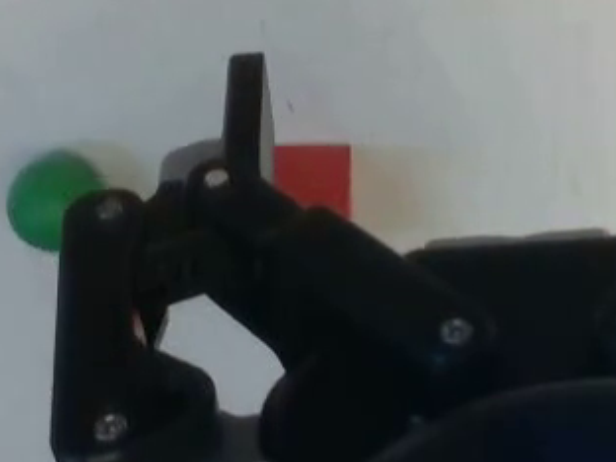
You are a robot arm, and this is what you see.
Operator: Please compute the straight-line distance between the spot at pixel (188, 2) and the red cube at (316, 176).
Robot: 3.6 in
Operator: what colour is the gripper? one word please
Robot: black
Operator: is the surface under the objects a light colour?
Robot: yes, the surface is a pale white.
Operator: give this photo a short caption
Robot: robot gripper over coloured objects
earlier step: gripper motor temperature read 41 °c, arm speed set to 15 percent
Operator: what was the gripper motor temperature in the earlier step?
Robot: the gripper motor temperature was 41 °c.
